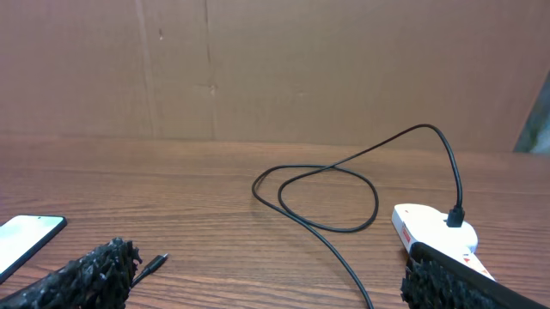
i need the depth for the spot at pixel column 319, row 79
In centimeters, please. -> About 57.9 centimeters.
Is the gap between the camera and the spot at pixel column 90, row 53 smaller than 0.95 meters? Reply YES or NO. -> YES
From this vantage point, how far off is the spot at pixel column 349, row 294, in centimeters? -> 28.8 centimeters from the camera.
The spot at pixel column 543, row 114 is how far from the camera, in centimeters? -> Close to 57.2 centimeters.
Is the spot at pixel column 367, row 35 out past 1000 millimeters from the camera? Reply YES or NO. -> NO
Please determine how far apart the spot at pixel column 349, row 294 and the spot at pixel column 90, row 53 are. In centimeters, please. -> 66.7 centimeters or so.
